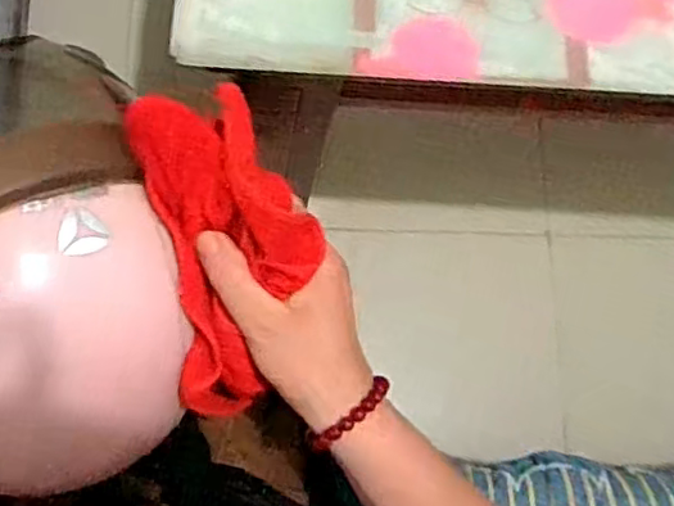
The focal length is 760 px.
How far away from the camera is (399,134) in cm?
115.4

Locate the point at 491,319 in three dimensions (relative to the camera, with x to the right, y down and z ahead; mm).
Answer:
(213, 94, 1138)

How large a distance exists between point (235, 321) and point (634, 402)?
119.0cm

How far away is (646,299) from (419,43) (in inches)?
37.09

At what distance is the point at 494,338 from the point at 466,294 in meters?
0.07

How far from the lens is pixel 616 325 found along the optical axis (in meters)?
1.42

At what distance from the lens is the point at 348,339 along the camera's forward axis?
410 mm

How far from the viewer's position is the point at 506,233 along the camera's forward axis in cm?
114.1

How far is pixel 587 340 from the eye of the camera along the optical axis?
56.72 inches

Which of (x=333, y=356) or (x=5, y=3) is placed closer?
(x=333, y=356)

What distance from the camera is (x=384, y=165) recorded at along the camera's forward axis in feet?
3.86

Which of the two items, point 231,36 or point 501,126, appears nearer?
point 231,36

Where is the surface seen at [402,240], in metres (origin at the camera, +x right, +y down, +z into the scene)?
(0.093, -0.020, 1.191)

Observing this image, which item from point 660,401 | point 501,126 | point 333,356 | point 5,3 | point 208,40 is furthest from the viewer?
point 660,401

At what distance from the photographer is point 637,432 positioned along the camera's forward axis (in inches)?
55.73

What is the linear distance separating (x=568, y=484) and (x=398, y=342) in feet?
1.89

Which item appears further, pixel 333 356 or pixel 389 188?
pixel 389 188

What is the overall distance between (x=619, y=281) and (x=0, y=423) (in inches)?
48.54

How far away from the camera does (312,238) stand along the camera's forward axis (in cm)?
38.8

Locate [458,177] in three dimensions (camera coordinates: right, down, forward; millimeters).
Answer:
(172, -112, 1159)

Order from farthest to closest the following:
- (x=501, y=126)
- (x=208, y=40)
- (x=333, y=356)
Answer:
1. (x=501, y=126)
2. (x=208, y=40)
3. (x=333, y=356)

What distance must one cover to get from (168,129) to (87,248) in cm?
7.2

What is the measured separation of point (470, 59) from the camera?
611 millimetres
